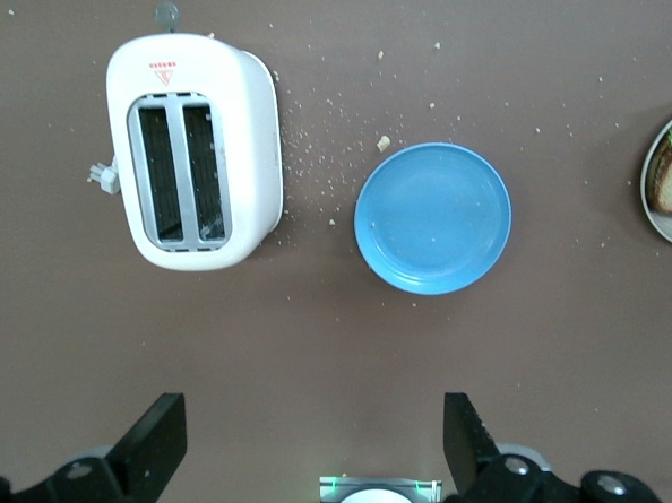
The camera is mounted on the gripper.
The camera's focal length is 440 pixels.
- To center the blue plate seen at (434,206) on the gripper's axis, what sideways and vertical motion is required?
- It's 12.7cm to the right and 6.6cm up in the gripper's frame.
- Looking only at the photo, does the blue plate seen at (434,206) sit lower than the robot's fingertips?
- No.
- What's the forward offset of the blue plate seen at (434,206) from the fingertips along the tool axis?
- 41.2cm in the pointing direction.
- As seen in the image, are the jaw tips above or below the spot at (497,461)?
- The jaw tips appear above the spot at (497,461) in the image.
